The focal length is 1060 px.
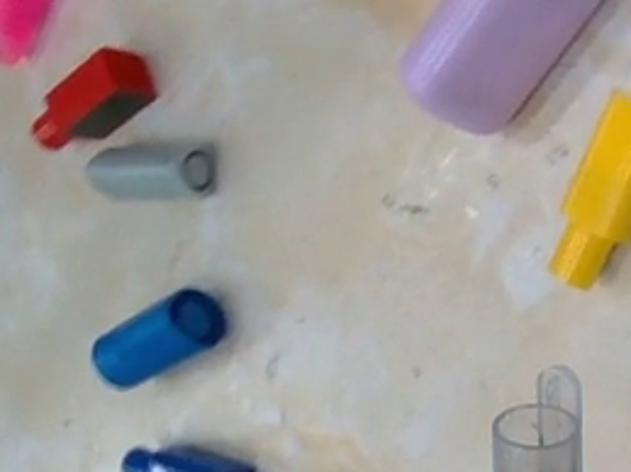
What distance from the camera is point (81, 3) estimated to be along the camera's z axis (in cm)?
29.0

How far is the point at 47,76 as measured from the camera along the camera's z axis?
0.982 ft

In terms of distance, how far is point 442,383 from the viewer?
0.711ft

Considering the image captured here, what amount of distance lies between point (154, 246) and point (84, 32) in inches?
2.28

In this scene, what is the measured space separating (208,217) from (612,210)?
111 mm

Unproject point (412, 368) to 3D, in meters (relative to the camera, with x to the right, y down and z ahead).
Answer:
(0.021, 0.028, 0.222)

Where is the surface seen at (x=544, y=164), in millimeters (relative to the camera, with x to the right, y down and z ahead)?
(44, -14, 201)

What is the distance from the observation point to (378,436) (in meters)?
0.227

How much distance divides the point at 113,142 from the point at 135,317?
0.044 metres

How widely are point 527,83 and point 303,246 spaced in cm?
6.9

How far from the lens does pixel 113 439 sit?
284mm

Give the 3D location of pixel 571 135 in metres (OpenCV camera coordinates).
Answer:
(0.048, -0.019, 0.197)

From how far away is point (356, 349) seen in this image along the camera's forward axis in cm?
23.2

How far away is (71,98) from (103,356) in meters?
0.061

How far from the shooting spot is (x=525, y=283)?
20.4cm

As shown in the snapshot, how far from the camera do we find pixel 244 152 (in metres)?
0.253

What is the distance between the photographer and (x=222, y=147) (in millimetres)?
258

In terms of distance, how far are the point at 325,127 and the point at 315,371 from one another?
53mm
